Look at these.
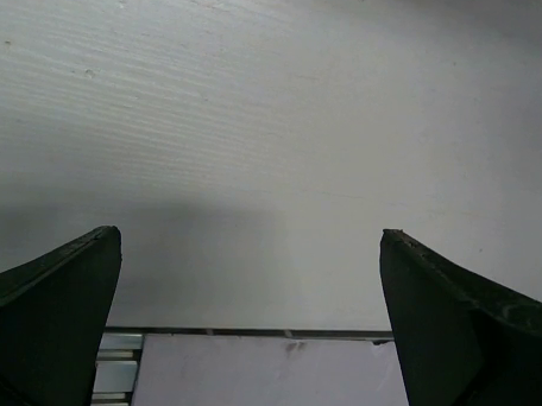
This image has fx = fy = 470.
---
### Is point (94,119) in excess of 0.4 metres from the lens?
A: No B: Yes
A: No

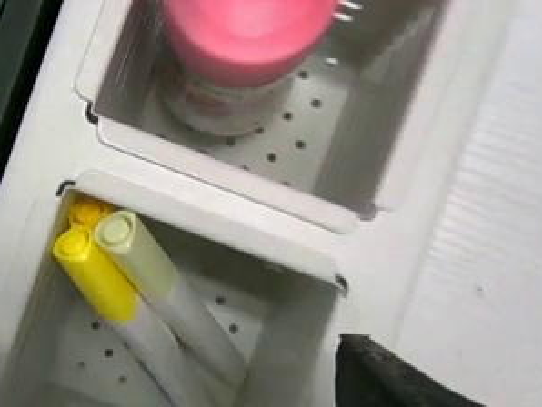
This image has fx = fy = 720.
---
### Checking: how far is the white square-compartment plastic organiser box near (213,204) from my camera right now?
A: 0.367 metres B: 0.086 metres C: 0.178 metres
C: 0.178 metres

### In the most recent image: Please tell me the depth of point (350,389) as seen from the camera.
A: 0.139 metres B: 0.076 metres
A: 0.139 metres

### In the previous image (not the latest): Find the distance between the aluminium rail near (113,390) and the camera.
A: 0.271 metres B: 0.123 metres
A: 0.271 metres

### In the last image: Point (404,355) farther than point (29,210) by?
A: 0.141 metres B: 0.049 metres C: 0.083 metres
A: 0.141 metres

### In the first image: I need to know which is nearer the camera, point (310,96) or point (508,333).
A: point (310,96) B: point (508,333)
B: point (508,333)

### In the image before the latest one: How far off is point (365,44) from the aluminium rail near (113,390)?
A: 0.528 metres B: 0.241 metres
B: 0.241 metres

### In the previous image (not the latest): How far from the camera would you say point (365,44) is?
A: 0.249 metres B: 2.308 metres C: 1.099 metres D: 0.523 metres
A: 0.249 metres

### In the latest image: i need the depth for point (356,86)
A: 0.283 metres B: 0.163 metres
A: 0.283 metres

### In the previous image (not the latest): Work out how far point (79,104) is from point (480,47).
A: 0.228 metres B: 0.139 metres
A: 0.228 metres

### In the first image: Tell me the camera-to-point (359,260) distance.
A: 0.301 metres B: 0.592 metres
A: 0.301 metres

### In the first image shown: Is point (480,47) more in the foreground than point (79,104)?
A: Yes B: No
B: No

